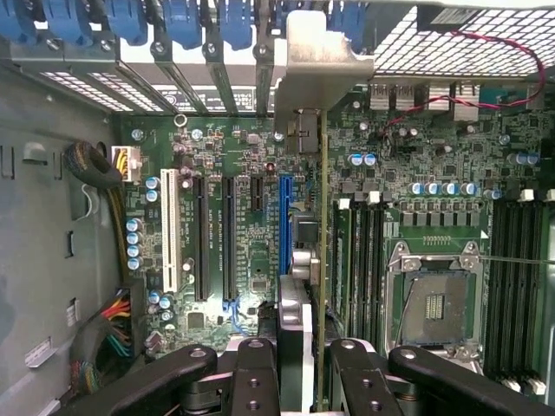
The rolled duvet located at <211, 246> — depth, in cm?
Not in the image
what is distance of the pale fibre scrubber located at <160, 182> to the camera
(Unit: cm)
No pale fibre scrubber in this image
If you measured from the camera, how much farther would the spot at pixel <327, 247> be than the spot at pixel <325, 371>, in cm?
14.0 cm
Can you tell how far the motherboard located at <434, 209> is from the camera, in cm?
25.6 cm
